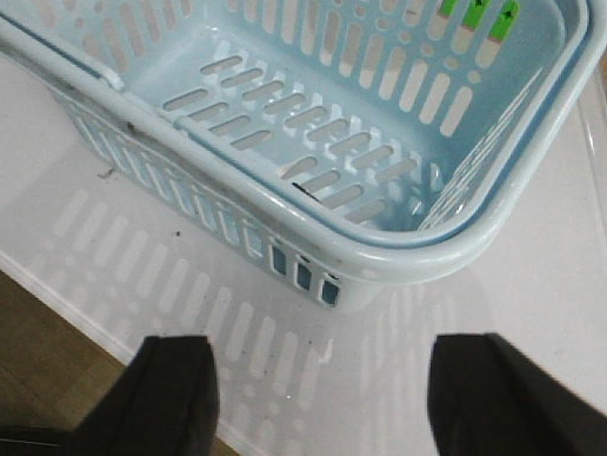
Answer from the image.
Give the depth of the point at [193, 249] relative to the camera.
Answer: 42.8 centimeters.
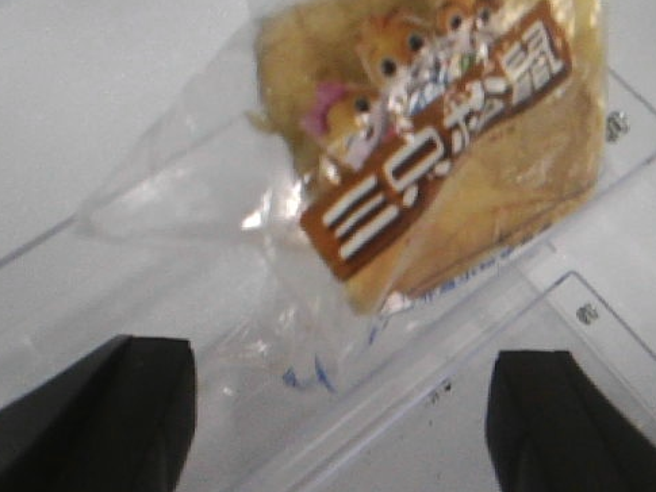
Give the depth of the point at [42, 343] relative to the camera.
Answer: 28.8 centimeters.
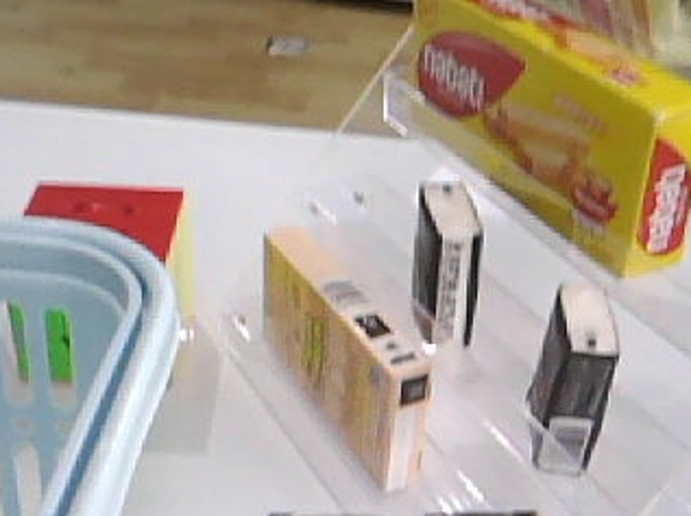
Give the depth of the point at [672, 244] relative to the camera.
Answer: 49.9 centimeters.
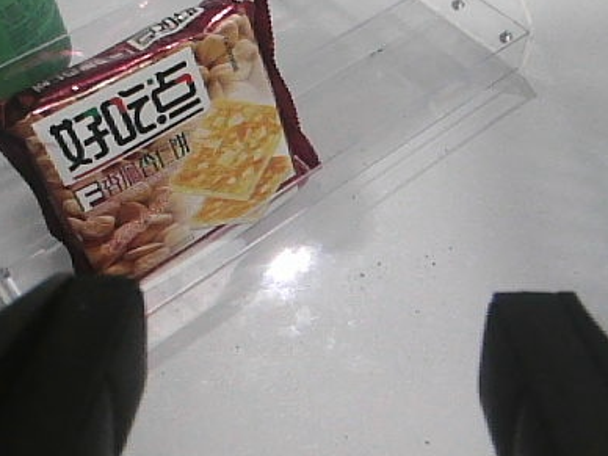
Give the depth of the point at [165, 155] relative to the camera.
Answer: 37.3 centimeters.
